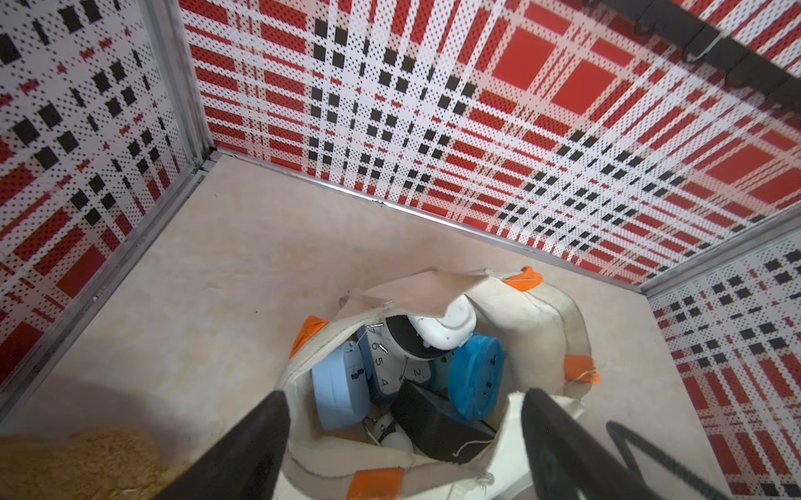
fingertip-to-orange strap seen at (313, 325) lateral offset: left by 8.3 centimetres
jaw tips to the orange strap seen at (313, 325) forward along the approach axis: 13.6 centimetres
